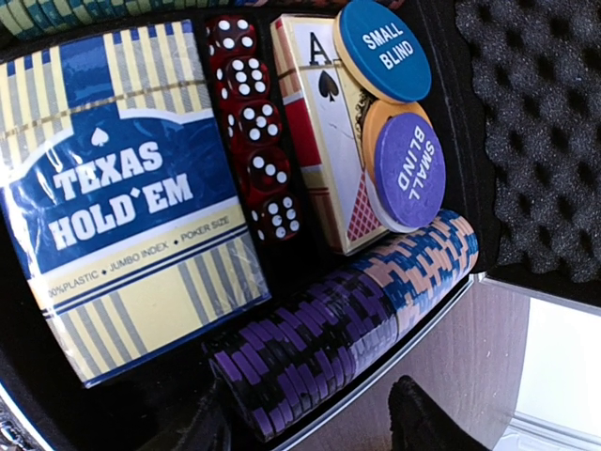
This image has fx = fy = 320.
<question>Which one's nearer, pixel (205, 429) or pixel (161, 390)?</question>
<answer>pixel (205, 429)</answer>
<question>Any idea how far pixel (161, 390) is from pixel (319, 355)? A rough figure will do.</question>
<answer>approx. 0.06 m</answer>
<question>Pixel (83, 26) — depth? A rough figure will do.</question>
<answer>approx. 0.06 m</answer>
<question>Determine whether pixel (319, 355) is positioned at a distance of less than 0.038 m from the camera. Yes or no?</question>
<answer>no</answer>
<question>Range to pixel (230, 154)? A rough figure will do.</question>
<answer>approx. 0.10 m</answer>
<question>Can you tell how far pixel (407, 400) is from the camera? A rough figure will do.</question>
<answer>approx. 0.08 m</answer>
